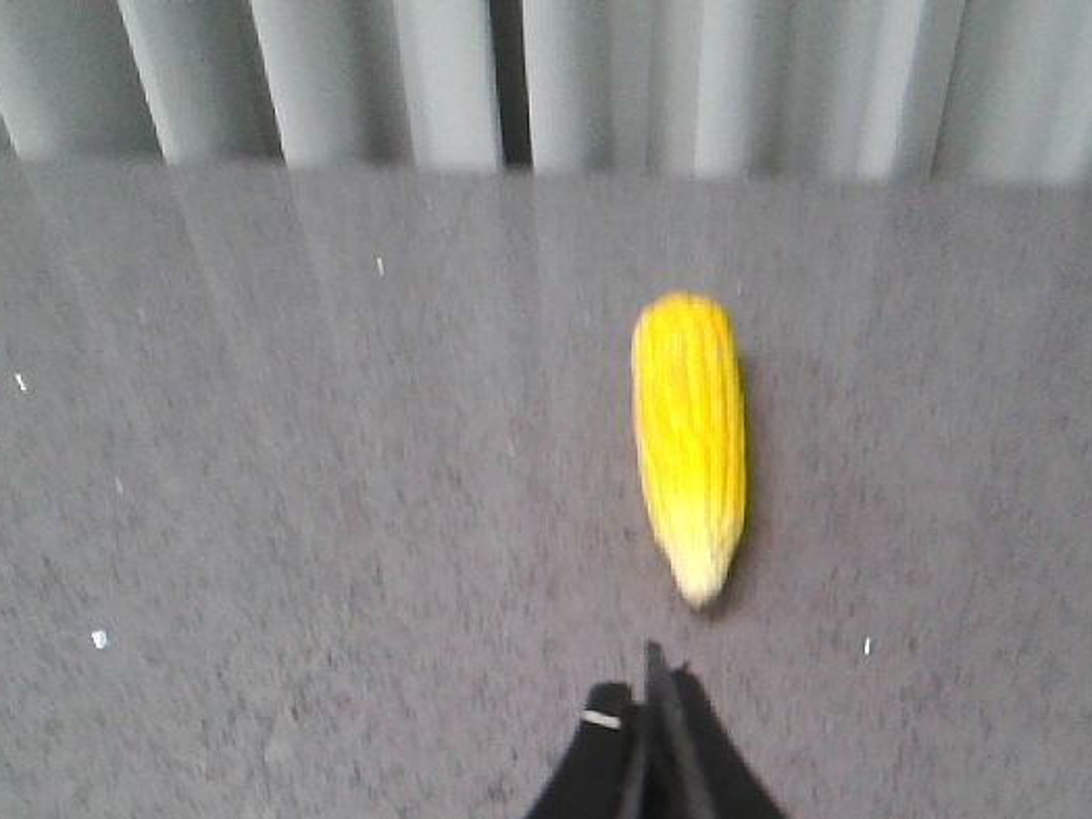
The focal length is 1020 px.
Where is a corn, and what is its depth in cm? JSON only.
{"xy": [686, 369], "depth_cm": 46.0}
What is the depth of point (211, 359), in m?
0.54
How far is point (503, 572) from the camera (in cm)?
42.9
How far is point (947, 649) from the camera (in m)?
0.40
